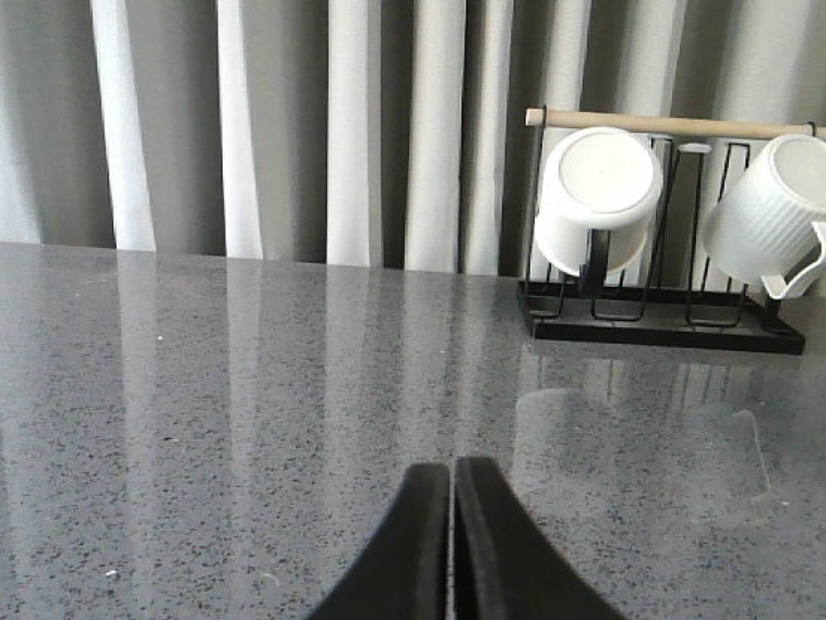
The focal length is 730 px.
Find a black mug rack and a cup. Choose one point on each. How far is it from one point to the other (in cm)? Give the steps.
Black mug rack: pixel (563, 307), depth ≈ 65.7 cm
Cup: pixel (604, 172), depth ≈ 54.5 cm
Difference in the image plane ≈ 9.8 cm
Depth difference = 65.7 − 54.5 = 11.2 cm
Straight-line distance = √(difference in the image plane² + depth difference²) = √(9.8² + 11.2²) = 14.9 cm
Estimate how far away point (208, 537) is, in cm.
32.5
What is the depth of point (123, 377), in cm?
47.8
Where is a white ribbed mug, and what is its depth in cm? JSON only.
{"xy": [786, 202], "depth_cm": 53.7}
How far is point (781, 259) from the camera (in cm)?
57.5
